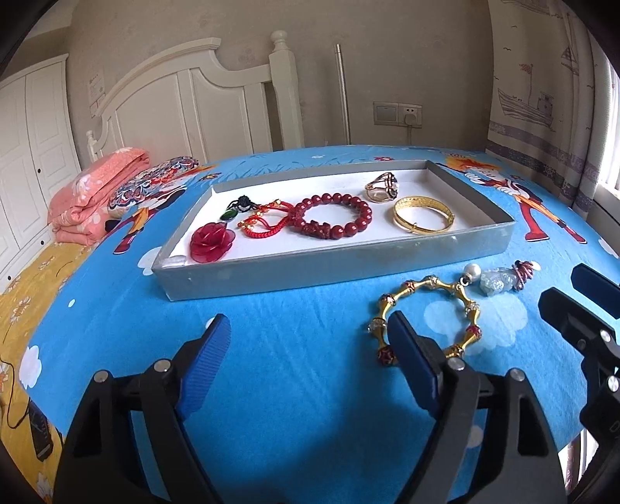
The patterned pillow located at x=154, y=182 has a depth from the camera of 0.596 m.
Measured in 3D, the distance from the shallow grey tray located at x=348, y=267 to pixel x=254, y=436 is 0.115 m.
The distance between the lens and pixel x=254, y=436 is 0.086 m.
